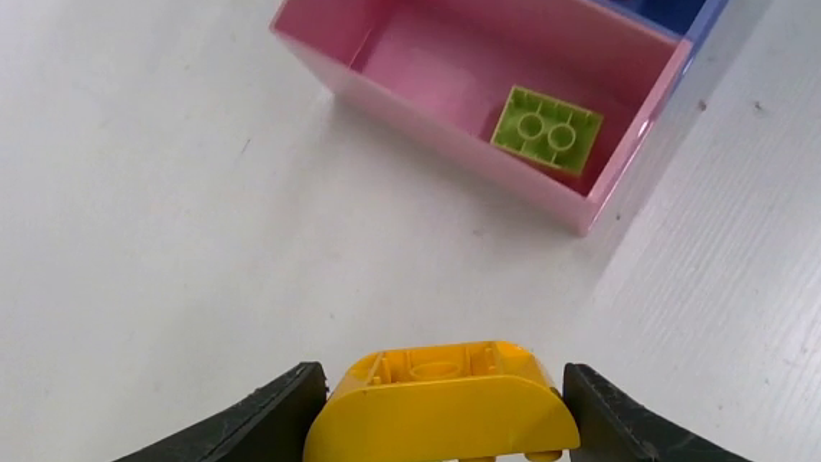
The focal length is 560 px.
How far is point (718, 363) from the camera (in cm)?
28.0
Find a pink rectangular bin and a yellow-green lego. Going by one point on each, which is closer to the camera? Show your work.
Pink rectangular bin: at (426, 43), depth ≈ 31.0 cm
Yellow-green lego: at (544, 130), depth ≈ 27.5 cm
Depths: 27.5 < 31.0
Closer to the camera: yellow-green lego
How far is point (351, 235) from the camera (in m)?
0.32
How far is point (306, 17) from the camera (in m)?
0.26
